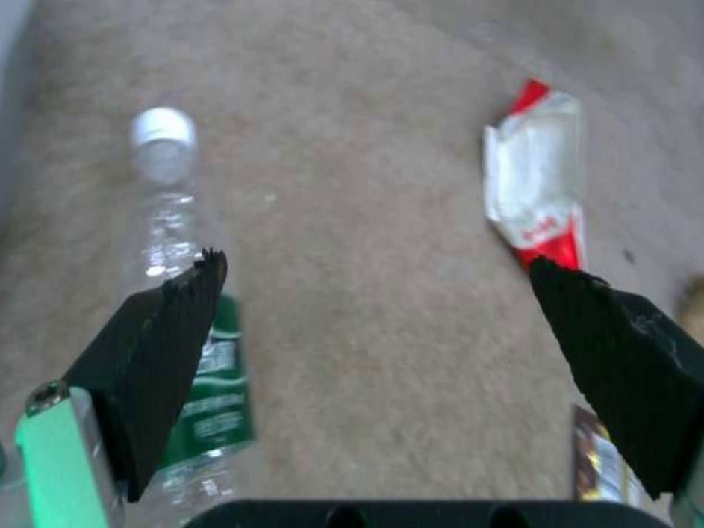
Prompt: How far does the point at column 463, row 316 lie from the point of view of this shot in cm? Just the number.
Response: 29.6

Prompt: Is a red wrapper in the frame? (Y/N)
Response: Y

